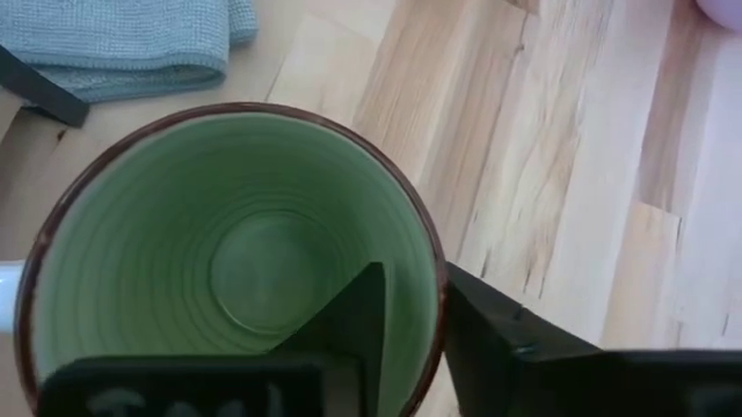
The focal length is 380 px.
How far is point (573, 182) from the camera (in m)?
0.222
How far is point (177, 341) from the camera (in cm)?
11.4
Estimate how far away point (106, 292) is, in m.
0.088
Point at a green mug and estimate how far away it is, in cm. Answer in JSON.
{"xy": [225, 218], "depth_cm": 14.3}
